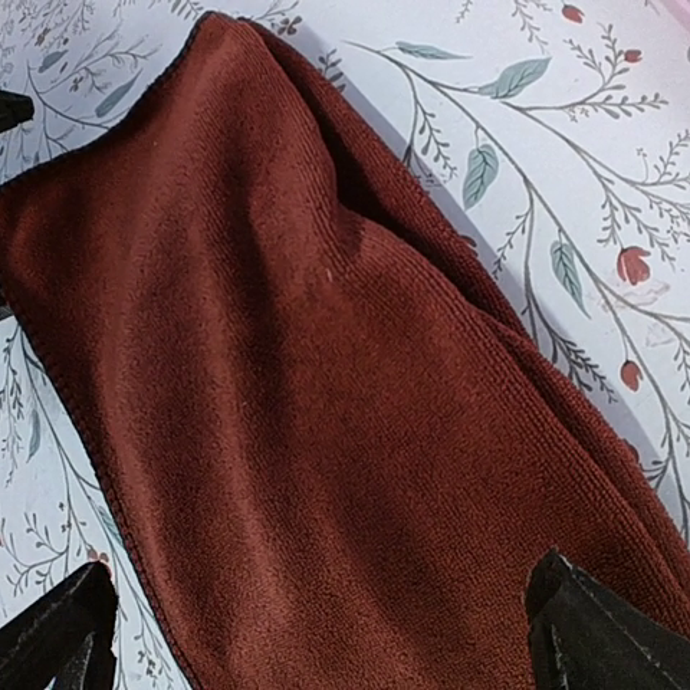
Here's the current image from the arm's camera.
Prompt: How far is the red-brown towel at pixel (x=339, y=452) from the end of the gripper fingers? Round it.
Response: 0.05 metres

